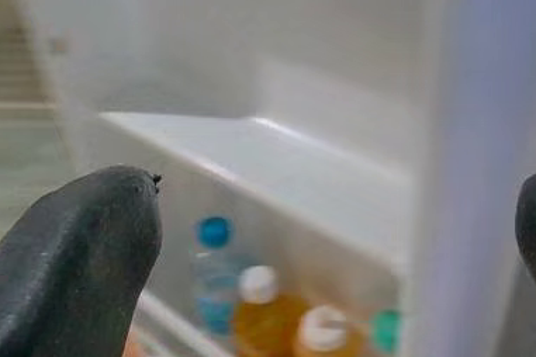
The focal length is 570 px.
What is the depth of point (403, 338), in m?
0.32
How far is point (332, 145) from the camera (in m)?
0.40
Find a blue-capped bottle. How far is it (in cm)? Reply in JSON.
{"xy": [214, 264], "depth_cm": 52.2}
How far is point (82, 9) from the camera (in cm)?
44.0
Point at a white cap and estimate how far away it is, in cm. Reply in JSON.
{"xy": [324, 323], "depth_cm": 47.1}
